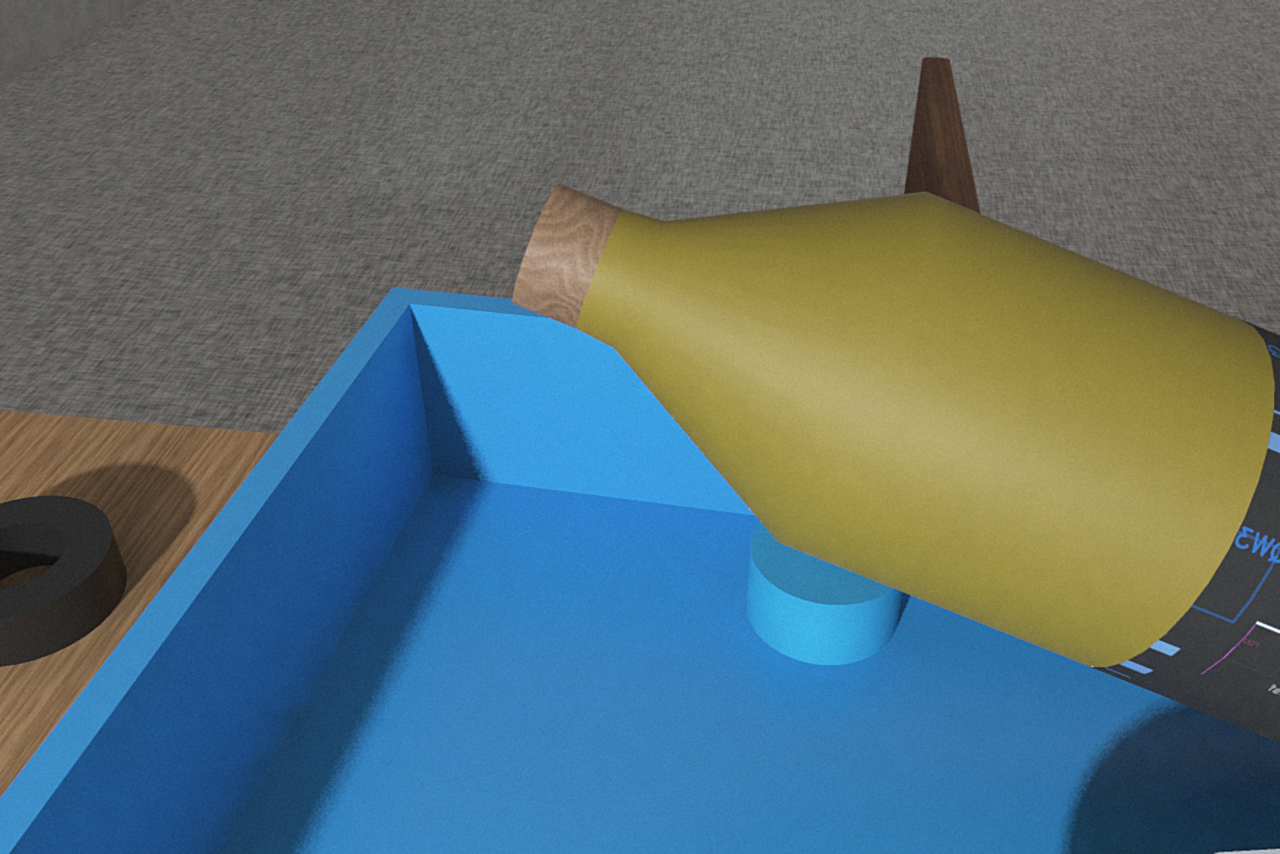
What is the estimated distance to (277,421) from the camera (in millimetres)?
2073

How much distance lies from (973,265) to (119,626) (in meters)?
0.287

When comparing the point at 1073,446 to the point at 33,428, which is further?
the point at 33,428

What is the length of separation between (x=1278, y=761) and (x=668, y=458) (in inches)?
7.97

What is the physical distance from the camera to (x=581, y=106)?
3.300 m

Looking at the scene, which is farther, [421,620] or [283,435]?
[421,620]

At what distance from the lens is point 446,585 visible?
1.261ft

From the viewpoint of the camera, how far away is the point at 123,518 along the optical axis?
418 millimetres

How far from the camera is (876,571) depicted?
0.262 m

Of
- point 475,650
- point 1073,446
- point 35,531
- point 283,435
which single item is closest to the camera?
point 1073,446

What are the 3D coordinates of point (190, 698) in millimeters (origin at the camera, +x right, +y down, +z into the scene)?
(-107, 65, 281)

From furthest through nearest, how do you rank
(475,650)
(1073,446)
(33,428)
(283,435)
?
(33,428) → (475,650) → (283,435) → (1073,446)

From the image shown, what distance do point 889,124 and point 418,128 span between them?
4.180 ft

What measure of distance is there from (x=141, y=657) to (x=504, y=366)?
6.53 inches

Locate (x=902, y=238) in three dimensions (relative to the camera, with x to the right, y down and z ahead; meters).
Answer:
(0.055, -0.039, 0.244)

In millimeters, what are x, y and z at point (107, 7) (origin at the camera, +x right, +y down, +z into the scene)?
(-1783, -1405, 3933)

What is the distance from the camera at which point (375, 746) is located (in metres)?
0.332

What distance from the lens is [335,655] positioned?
0.360m

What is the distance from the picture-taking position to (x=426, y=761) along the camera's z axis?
0.327 metres

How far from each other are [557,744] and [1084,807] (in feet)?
0.471

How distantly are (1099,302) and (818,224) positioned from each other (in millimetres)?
60

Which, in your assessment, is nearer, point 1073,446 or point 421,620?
point 1073,446

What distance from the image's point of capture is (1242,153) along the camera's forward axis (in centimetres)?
300.5
